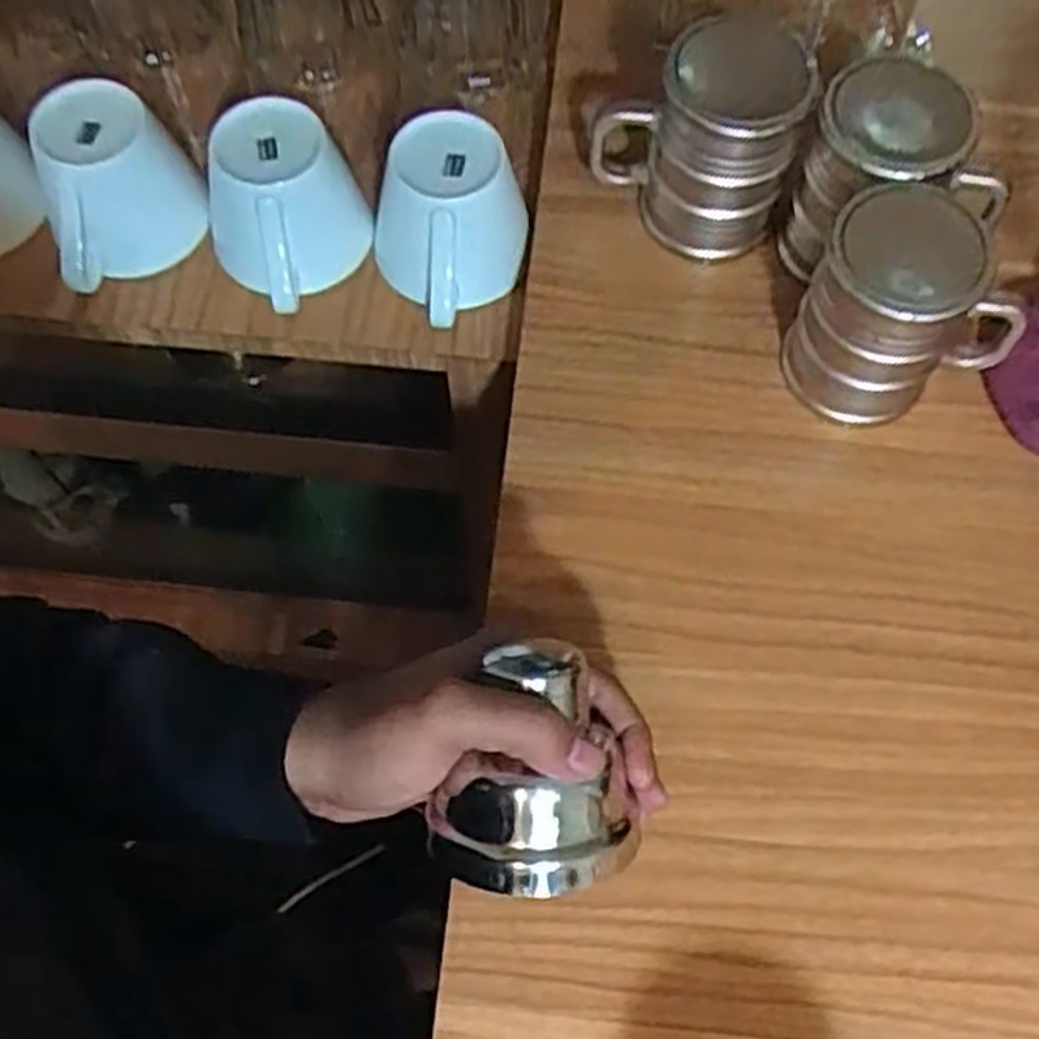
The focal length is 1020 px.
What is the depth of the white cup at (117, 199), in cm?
55.3
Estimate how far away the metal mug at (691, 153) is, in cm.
51.4
